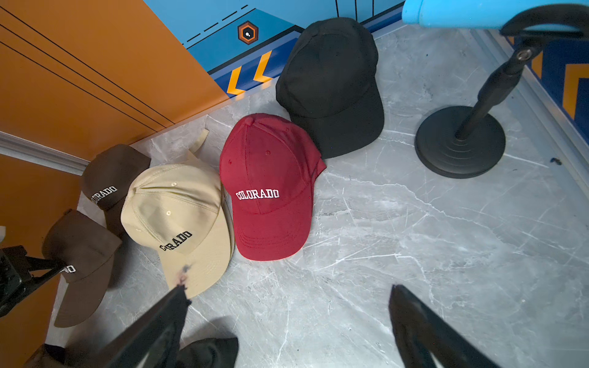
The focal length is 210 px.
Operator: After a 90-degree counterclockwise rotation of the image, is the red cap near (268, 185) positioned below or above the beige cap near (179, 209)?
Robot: above
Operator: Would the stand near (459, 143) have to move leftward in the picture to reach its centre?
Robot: yes
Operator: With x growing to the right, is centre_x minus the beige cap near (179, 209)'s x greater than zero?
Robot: yes
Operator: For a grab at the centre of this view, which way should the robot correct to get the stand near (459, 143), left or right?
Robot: right
